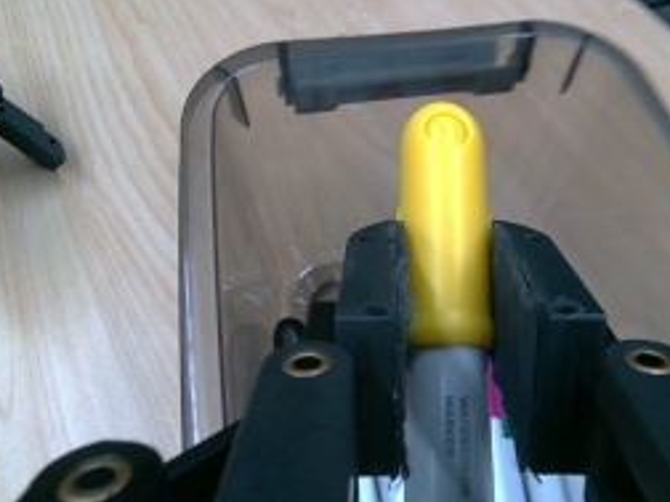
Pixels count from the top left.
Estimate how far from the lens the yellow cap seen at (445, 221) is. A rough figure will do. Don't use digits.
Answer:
Eleven centimetres.
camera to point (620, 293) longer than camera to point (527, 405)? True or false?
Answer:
True.
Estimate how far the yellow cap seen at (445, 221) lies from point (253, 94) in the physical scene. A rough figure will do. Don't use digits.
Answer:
Thirteen centimetres.
